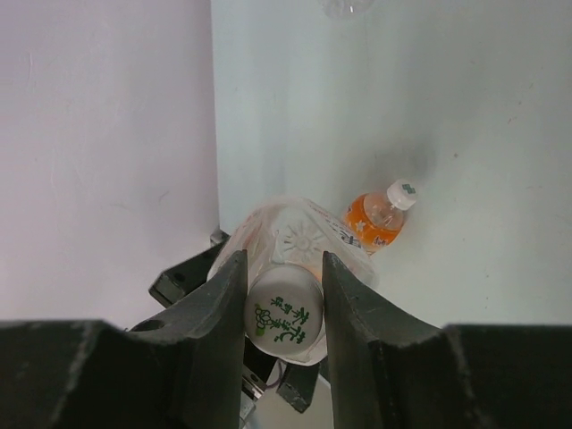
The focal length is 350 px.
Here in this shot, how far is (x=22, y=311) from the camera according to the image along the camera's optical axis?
0.71 m

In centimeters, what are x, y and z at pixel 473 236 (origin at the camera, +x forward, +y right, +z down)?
(35.2, 18.6, 2.0)

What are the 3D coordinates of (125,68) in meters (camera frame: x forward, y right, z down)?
(0.714, -0.339, -0.306)

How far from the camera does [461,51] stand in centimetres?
33.2

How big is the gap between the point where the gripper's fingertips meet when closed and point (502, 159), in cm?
26.8

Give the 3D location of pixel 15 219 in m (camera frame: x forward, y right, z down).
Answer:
(0.668, -0.531, 0.005)

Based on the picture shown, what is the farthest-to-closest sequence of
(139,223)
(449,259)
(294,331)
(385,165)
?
(139,223) → (385,165) → (449,259) → (294,331)

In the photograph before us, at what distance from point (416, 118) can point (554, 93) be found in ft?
0.42

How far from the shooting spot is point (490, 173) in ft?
1.08

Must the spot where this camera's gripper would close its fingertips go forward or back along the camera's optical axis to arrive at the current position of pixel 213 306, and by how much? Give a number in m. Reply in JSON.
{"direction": "back", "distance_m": 0.063}

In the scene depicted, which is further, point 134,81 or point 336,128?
point 134,81

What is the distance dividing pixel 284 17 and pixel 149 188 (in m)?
0.48

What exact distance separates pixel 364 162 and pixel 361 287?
0.38 meters

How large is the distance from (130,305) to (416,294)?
698 millimetres

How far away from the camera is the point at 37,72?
633mm

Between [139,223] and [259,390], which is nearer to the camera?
[259,390]

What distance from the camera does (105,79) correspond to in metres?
0.70

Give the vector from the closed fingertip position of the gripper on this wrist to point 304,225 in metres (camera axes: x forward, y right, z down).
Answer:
(0.055, 0.010, -0.012)

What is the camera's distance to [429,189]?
1.261ft

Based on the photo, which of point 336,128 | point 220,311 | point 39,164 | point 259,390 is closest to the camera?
point 220,311

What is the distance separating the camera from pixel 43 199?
0.69m

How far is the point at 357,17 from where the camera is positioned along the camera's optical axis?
1.398 ft

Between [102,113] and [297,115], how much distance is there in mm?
429

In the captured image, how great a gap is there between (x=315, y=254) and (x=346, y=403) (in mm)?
112

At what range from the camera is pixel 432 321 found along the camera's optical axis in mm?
408

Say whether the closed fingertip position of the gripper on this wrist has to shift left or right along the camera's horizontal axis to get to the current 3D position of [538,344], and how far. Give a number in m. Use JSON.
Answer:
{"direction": "right", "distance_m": 0.025}
